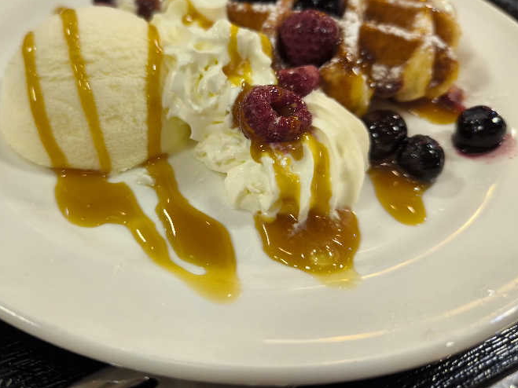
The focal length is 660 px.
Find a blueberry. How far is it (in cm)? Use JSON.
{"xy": [479, 129], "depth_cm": 19.4}
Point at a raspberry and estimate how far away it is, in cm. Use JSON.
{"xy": [273, 115], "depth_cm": 17.5}
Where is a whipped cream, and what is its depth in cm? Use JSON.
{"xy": [218, 97], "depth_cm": 18.7}
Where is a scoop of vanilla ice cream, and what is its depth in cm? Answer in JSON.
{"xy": [61, 94], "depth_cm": 18.3}
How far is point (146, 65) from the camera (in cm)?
18.8
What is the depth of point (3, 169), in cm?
18.3
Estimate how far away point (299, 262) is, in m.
0.166
